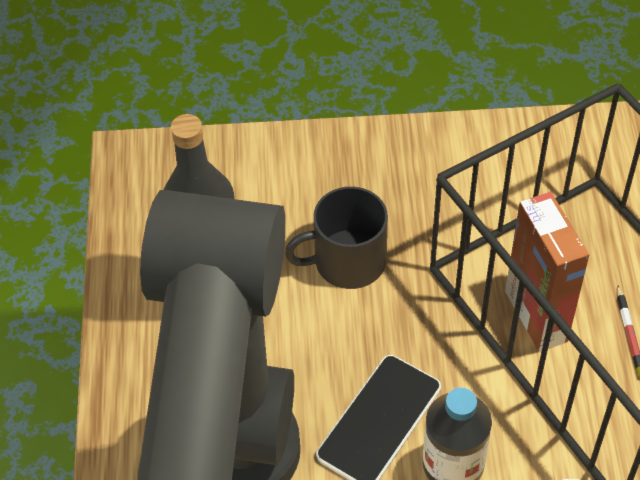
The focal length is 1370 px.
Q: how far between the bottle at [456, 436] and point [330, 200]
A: 0.34 m
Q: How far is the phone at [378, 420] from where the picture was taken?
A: 1.47 m
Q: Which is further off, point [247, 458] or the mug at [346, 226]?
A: the mug at [346, 226]
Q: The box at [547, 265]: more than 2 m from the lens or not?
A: no
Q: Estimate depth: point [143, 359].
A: 1.53 m
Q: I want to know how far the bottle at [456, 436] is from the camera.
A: 1.35 m
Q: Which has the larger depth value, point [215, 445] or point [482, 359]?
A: point [482, 359]
